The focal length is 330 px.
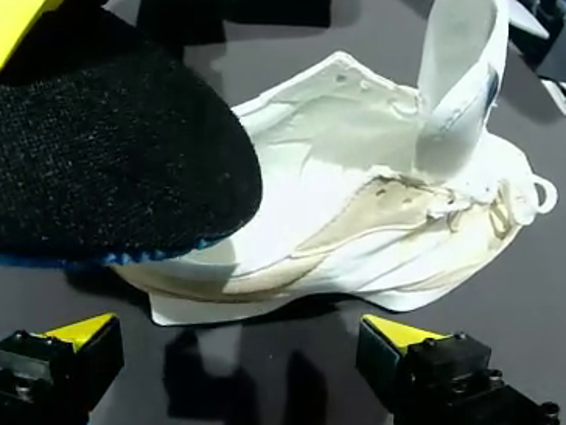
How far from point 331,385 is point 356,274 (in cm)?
8.7

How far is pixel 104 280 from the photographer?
196 mm

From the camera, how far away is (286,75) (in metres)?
0.283

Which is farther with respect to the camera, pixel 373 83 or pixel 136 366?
pixel 136 366

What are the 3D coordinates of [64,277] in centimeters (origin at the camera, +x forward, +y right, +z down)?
(19.4, -15.4, 4.8)

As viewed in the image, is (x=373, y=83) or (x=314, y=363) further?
(x=314, y=363)

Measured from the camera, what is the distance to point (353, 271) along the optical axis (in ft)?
0.457

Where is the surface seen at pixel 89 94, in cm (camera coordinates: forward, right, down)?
(6.2, -4.4, -2.7)

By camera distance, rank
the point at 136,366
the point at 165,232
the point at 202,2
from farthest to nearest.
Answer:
the point at 202,2, the point at 136,366, the point at 165,232

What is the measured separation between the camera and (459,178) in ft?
0.424

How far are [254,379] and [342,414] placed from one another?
0.060 metres

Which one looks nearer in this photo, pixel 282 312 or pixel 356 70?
pixel 356 70

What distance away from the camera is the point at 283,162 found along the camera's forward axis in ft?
0.539

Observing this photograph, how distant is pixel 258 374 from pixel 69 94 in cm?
17.8

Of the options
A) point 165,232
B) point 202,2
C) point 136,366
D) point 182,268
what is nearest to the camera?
point 165,232

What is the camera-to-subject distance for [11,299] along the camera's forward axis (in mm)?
181

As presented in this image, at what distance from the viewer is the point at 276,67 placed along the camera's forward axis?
0.939 ft

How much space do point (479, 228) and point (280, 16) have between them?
0.302 meters

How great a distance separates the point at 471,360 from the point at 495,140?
6.98 inches

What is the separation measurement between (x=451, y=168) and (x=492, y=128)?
0.224 m

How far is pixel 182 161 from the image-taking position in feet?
0.257

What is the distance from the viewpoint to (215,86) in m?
0.273

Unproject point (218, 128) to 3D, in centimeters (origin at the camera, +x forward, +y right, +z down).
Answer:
(9.9, -2.0, -2.6)
